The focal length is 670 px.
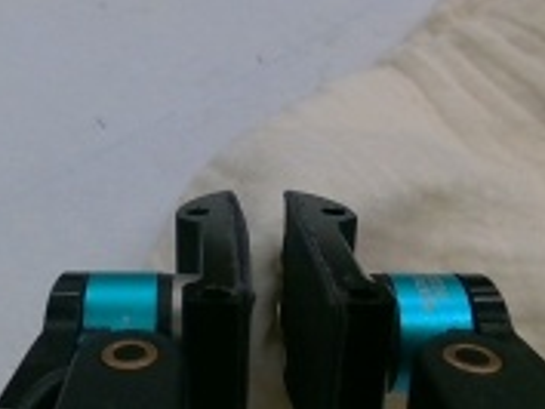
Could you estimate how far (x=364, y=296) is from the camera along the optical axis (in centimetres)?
8.0

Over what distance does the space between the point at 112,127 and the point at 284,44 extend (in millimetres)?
78

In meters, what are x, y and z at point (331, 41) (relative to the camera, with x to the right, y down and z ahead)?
(0.021, -0.062, 0.262)

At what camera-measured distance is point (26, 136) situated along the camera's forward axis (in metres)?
0.215

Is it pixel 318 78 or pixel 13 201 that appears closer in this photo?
pixel 13 201

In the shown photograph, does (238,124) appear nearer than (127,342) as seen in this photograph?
No

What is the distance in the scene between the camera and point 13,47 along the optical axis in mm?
248

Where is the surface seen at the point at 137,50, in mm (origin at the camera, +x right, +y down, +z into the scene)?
(-52, -58, 251)

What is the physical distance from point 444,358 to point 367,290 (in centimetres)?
1.3

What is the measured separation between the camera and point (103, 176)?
8.11 inches

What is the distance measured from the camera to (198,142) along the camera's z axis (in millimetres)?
220

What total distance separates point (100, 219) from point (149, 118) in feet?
0.154

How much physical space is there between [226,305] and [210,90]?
16.8 cm

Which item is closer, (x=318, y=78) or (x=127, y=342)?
(x=127, y=342)

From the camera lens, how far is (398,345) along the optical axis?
81mm

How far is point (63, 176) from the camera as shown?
20.5 cm

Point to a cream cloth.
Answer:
(528, 112)

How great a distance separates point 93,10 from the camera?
0.267 metres
